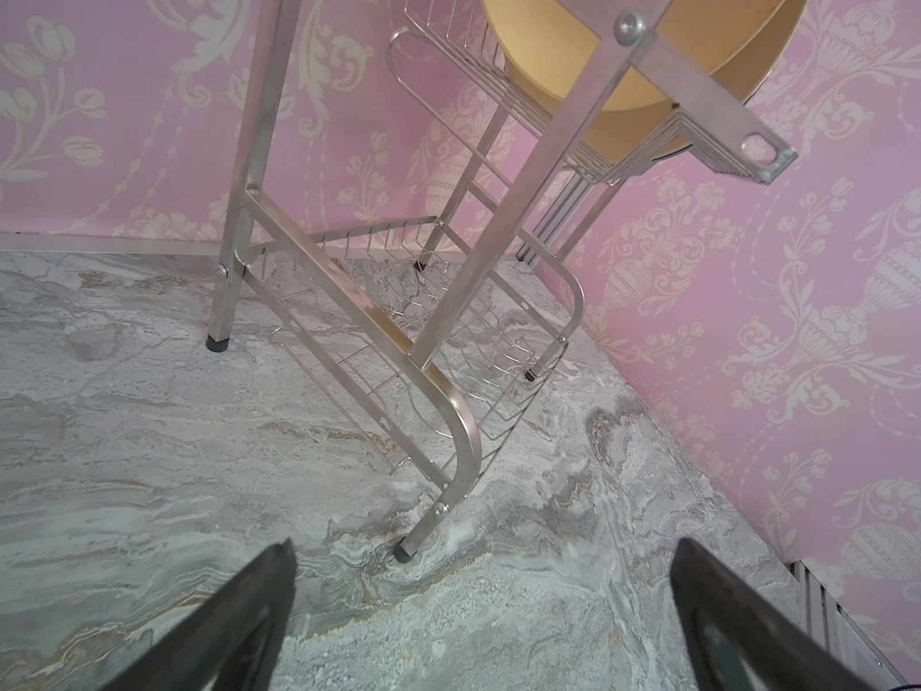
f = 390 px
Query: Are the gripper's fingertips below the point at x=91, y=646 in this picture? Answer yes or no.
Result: no
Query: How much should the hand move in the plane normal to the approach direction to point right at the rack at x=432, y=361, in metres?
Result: left 0.028 metres and down 0.027 metres
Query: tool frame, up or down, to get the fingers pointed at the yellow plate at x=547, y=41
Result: up
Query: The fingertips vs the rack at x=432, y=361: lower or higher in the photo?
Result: lower
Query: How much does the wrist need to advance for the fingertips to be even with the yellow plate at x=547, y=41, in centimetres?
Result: ~26.0 centimetres
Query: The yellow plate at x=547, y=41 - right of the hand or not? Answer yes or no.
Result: yes
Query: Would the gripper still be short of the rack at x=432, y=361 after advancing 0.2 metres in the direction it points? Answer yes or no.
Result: no
